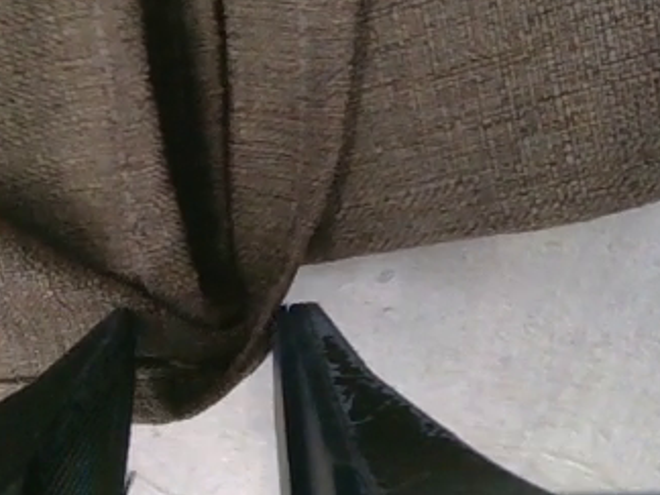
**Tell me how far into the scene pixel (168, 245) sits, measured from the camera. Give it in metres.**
That's 0.142 metres.

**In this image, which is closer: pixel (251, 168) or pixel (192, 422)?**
Pixel (251, 168).

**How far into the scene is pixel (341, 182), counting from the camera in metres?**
That's 0.141 metres.

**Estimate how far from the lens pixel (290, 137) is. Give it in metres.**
Somewhere near 0.136 metres.

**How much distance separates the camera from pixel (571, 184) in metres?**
Around 0.135 metres.

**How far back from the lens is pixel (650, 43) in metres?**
Close to 0.125 metres.

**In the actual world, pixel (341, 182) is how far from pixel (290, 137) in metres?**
Straight line: 0.011 metres.

